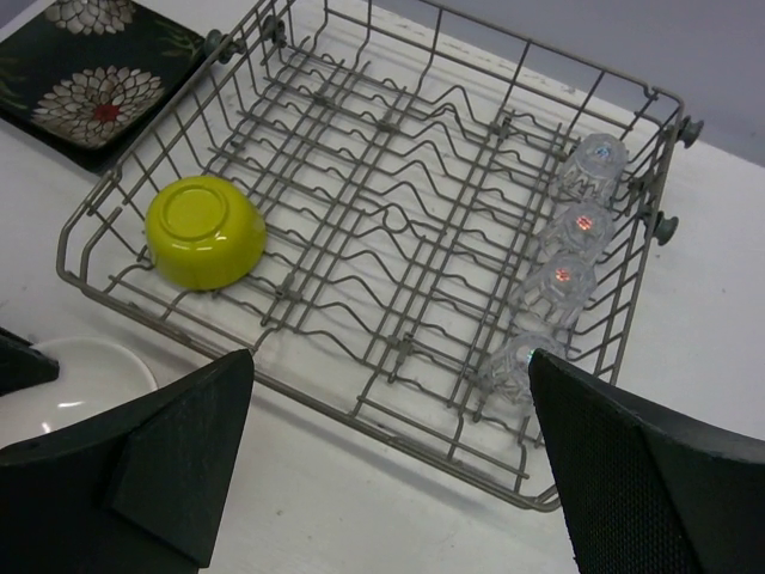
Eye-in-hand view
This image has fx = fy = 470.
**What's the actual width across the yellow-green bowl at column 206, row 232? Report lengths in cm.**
10.3 cm

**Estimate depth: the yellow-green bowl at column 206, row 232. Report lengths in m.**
0.410 m

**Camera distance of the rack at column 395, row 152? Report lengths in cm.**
52.8 cm

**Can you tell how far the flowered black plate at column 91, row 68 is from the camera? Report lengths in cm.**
52.6 cm

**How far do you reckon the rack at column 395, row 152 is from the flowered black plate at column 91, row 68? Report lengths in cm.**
35.7 cm

